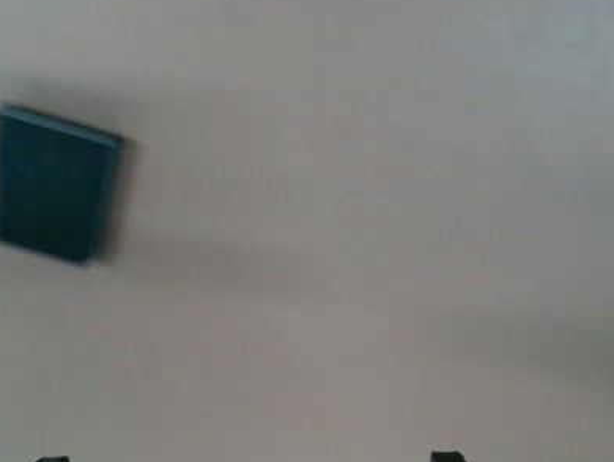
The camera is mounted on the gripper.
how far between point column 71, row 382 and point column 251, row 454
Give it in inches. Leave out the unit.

5.1

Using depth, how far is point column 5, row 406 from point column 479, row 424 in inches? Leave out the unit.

12.6

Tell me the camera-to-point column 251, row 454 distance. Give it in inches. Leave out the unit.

16.1

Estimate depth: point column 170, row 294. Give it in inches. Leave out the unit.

15.0

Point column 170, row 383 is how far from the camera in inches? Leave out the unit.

15.7

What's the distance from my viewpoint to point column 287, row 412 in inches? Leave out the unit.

15.7

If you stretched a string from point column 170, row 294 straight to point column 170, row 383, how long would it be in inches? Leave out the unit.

2.5

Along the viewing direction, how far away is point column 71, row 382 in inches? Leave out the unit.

15.8

